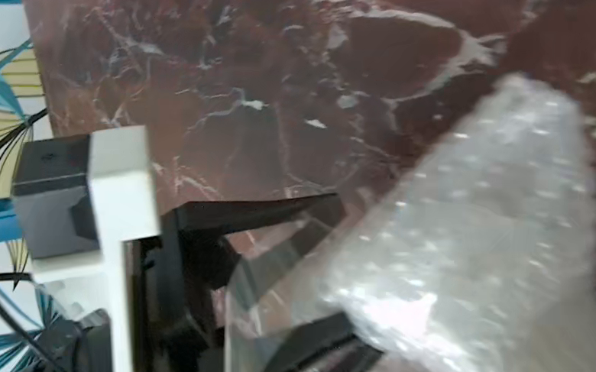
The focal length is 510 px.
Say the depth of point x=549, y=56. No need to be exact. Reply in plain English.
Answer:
Point x=549, y=56 has a depth from the camera of 21 cm.
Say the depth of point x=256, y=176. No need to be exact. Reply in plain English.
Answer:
Point x=256, y=176 has a depth from the camera of 35 cm.
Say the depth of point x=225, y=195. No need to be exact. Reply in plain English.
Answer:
Point x=225, y=195 has a depth from the camera of 39 cm.
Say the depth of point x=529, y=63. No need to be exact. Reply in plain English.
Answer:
Point x=529, y=63 has a depth from the camera of 21 cm.
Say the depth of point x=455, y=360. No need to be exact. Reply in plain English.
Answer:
Point x=455, y=360 has a depth from the camera of 17 cm.
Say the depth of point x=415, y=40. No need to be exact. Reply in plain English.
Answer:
Point x=415, y=40 has a depth from the camera of 24 cm.
